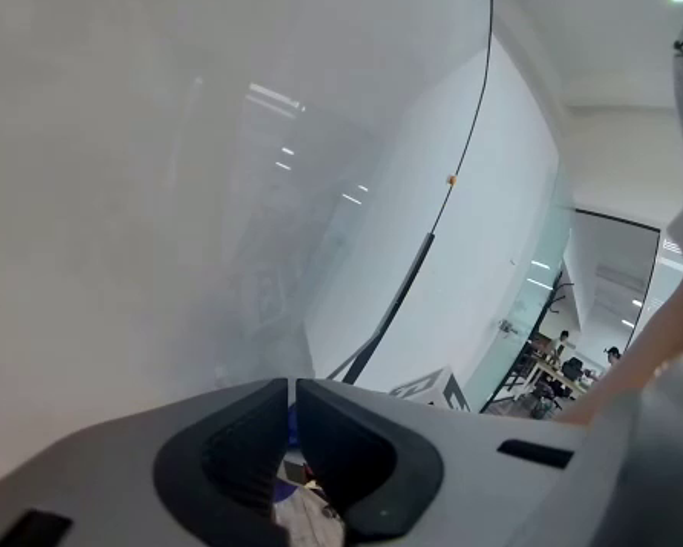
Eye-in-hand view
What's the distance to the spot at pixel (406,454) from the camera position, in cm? 5.4
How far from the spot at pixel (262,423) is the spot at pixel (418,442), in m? 0.059
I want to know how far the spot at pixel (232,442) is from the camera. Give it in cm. 6.1
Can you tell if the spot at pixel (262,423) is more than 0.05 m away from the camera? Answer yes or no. yes
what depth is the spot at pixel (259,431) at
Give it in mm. 78
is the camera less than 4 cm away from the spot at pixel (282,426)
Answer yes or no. no
